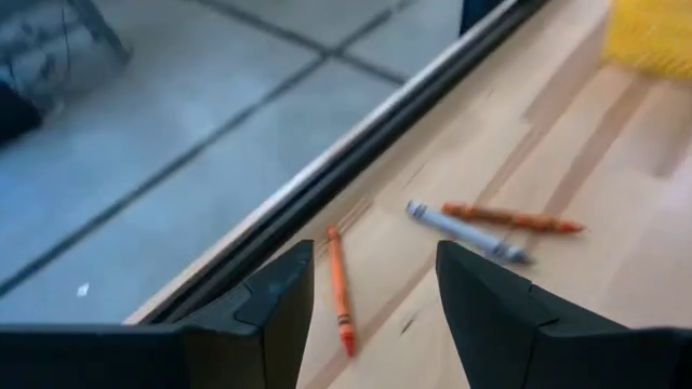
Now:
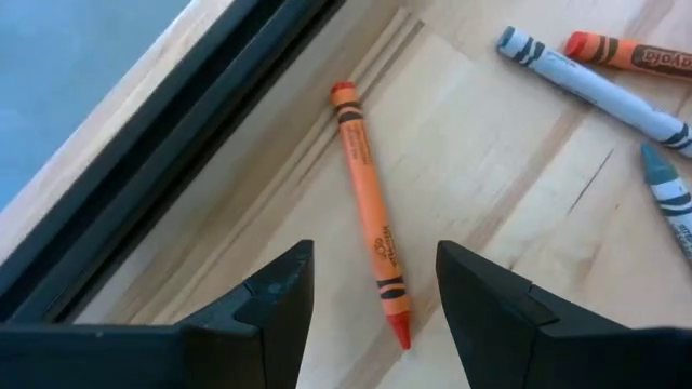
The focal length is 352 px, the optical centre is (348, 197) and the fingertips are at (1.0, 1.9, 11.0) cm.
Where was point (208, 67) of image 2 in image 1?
[274, 217]
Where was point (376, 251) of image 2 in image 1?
[338, 300]
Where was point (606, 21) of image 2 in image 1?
[466, 197]
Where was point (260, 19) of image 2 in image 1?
[300, 196]
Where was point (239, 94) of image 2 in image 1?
[285, 228]
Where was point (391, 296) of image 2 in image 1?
[344, 323]
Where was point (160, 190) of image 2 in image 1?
[243, 266]
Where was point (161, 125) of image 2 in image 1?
[250, 237]
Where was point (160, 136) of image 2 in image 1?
[249, 241]
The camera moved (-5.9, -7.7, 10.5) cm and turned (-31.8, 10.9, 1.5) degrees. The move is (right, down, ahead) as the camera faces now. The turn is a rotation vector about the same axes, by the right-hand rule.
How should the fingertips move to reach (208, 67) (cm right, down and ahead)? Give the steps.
Match in image 1: (274, 217)
Lens distortion: small
With the camera's turn undone = (274, 217) rotated by (31.8, -10.9, -1.5) degrees = (180, 2)
Disparity in y = 2 - 67 = -65 px
Pixels from centre = 2 - 197 = -195 px
Depth = (focal length * move down - pixels from centre * move ahead) / disparity = (352 * (-7.7) - (-195) * 10.5) / (-65) = (-2710.4 - (-2047.5)) / (-65) = -662.9 / (-65) = 10.2 cm
Right of the camera = (x - centre x) * depth / focal length = (208 - 348) * 10.2 / 352 = -4.1 cm
Down from the camera = (y - centre y) * depth / focal length = (67 - 197) * 10.2 / 352 = -3.8 cm
From the fingertips = (right, down, depth) - fingertips = (-4.1, -3.8, 10.2) - (1.0, 1.9, 11.0) = (-5.1, -5.7, -0.8) cm
Between the fingers? no
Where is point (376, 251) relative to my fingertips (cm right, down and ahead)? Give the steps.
Match in image 1: (338, 300)
Lens distortion: small
With the camera's turn undone = (338, 300) rotated by (31.8, -10.9, -1.5) degrees = (268, 100)
Disparity in y = 100 - 251 = -151 px
Pixels from centre = 100 - 197 = -97 px
Depth = (focal length * move down - pixels from centre * move ahead) / disparity = (352 * (-7.7) - (-97) * 10.5) / (-151) = (-2710.4 - (-1018.5)) / (-151) = -1691.9 / (-151) = 11.2 cm
Right of the camera = (x - centre x) * depth / focal length = (376 - 348) * 11.2 / 352 = 0.9 cm
Down from the camera = (y - centre y) * depth / focal length = (251 - 197) * 11.2 / 352 = 1.7 cm
From the fingertips = (right, down, depth) - fingertips = (0.9, 1.7, 11.2) - (1.0, 1.9, 11.0) = (-0.1, -0.2, 0.2) cm
Between the fingers? yes
